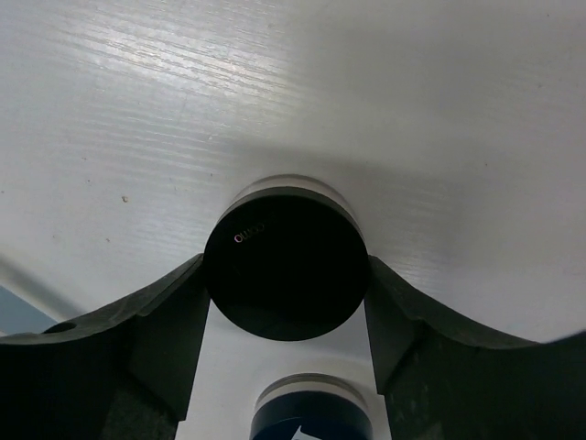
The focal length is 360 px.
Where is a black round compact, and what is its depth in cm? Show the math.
Position in the image: (286, 264)
Edge pixels: (221, 310), (352, 217)
Size in the image = sqrt((352 - 221)^2 + (310 - 217)^2) = 161 px
Actual size ≈ 6.1 cm
Distance from the camera = focal length * actual size / size in the image = 360 * 6.1 / 161 = 13.6 cm
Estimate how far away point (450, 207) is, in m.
0.150
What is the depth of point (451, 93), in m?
0.133
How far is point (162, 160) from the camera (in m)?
0.147
